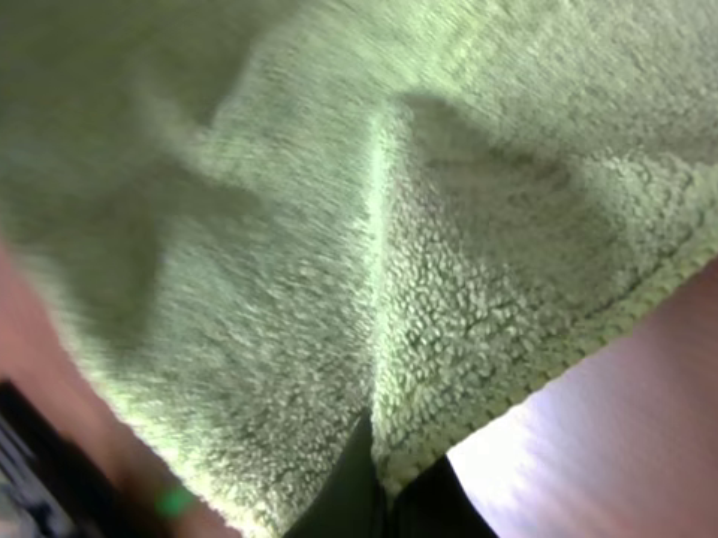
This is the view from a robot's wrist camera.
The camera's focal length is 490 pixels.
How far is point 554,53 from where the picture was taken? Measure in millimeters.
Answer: Approx. 147 mm
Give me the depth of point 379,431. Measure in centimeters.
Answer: Approx. 8.1 cm
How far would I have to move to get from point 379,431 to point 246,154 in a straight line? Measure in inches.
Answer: Approx. 5.9 in
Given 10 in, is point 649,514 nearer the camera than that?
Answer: Yes
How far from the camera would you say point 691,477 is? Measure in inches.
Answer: Approx. 5.9 in
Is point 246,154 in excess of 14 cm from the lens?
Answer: Yes
